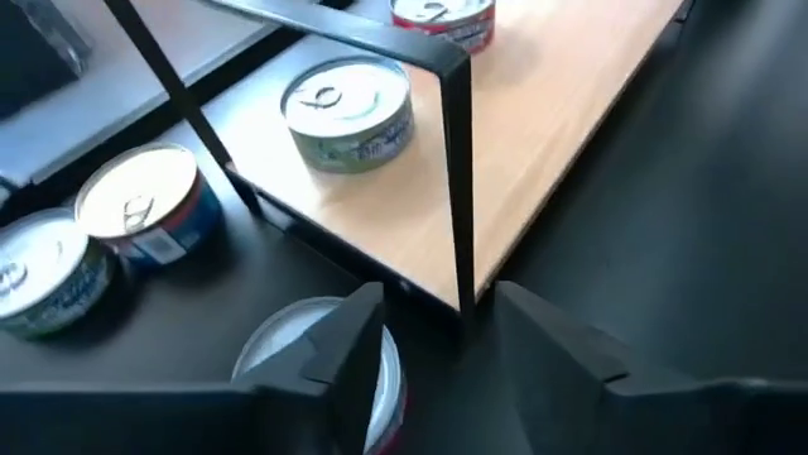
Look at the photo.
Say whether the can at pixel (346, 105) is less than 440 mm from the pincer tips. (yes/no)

Yes

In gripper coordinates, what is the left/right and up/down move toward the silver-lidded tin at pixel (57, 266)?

24.9 cm to the left, then 6.1 cm down

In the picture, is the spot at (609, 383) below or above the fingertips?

Below

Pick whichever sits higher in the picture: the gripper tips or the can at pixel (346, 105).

The can at pixel (346, 105)

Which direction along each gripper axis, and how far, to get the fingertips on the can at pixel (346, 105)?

5.0 cm to the left, then 4.1 cm up, then 17.8 cm forward

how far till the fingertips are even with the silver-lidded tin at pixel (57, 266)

About 15.3 cm

